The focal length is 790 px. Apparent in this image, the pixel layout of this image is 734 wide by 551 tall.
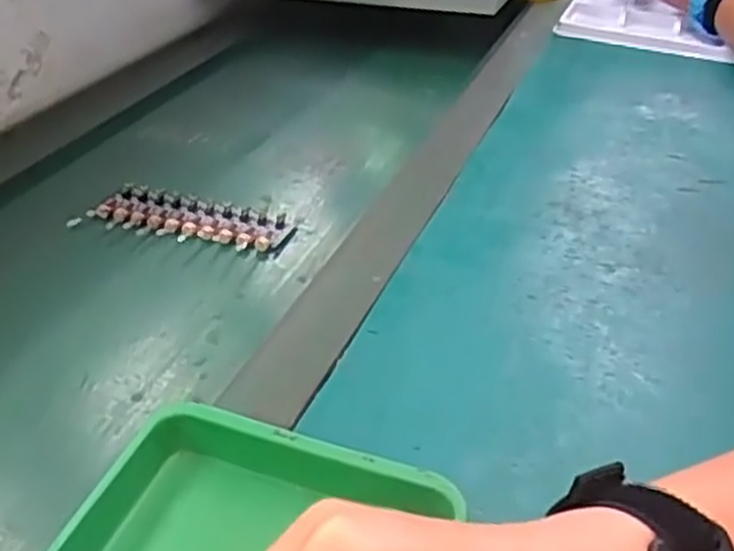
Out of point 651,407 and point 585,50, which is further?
point 585,50

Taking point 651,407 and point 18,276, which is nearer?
point 651,407

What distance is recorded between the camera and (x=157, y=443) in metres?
0.400

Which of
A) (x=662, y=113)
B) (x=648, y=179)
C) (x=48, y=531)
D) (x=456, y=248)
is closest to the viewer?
(x=48, y=531)

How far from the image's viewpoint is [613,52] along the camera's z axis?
0.906 meters

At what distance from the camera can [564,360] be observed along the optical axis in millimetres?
483

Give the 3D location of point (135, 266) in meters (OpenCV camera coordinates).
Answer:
(-0.170, -0.007, 0.582)

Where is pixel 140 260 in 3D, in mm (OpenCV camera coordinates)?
(-168, -12, 587)

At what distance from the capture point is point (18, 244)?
59.8 centimetres

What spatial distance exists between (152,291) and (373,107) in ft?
1.582

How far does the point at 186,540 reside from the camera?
0.368 meters

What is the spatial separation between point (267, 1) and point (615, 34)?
43.6cm

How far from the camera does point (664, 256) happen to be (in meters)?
0.571

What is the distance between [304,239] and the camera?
607 millimetres

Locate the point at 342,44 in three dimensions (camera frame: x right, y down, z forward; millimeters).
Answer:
(-29, -278, 928)

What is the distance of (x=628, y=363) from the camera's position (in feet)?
1.579

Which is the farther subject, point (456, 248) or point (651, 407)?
point (456, 248)

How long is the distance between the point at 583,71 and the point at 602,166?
229mm

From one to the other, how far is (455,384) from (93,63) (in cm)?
73.5

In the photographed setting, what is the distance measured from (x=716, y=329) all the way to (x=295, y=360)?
27.0 cm

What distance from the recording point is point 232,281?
1.857 ft

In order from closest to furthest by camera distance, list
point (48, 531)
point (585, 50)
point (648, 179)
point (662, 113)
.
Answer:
point (48, 531) → point (648, 179) → point (662, 113) → point (585, 50)

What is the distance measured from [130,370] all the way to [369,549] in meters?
0.315
